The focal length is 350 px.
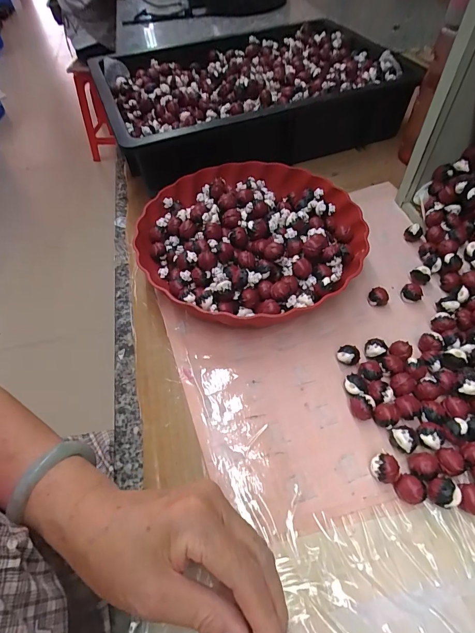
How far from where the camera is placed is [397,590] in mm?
226

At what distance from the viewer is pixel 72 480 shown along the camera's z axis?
0.758ft

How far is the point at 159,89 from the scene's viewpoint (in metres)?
0.547

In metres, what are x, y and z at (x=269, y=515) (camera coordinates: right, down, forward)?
(0.023, 0.146, 0.254)

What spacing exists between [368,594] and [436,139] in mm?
445

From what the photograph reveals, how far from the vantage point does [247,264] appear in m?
0.350

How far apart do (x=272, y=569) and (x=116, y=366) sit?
0.724 ft

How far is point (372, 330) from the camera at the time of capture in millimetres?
356

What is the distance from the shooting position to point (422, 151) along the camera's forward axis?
1.351 ft

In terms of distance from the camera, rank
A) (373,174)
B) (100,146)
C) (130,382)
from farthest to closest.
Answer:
(100,146), (373,174), (130,382)

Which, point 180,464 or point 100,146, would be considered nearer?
point 180,464

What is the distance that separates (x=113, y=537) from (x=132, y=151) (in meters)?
0.401

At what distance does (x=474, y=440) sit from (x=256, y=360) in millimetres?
186

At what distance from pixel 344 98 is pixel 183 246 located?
1.028 feet

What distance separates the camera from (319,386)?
0.314m

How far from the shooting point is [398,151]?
53.9 centimetres

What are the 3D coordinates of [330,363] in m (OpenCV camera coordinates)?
(0.088, 0.044, 0.327)

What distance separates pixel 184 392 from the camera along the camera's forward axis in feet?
1.043

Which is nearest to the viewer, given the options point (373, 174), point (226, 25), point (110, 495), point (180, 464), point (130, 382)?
point (110, 495)

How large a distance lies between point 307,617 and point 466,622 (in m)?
0.099

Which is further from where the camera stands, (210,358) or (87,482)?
(210,358)

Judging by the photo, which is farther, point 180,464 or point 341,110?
point 341,110

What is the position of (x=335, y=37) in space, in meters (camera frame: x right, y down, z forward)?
(0.183, -0.520, 0.645)
